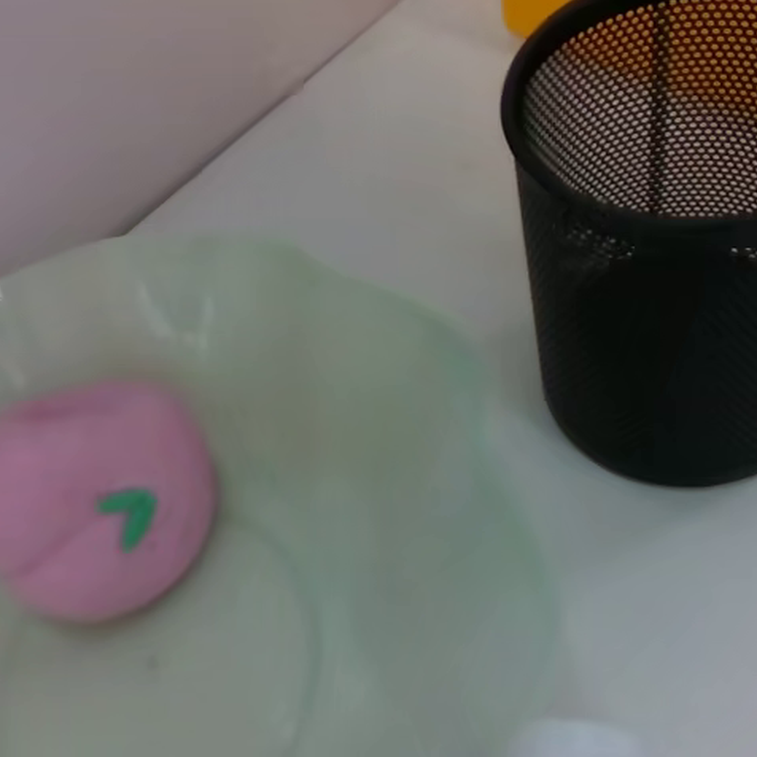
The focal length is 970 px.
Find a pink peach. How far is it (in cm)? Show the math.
Position in the image: (88, 500)
Edge pixels: (61, 393), (122, 614)
Span in pixels = sqrt((122 - 61)**2 + (614 - 393)**2) = 229 px
True span ~ 6.1 cm
Depth = focal length * true span / span in pixels = 970 * 6.1 / 229 = 25.8 cm
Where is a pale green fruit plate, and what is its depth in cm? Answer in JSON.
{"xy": [376, 469], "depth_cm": 28.3}
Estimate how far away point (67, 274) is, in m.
0.292
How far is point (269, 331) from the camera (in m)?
0.287
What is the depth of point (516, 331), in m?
0.305
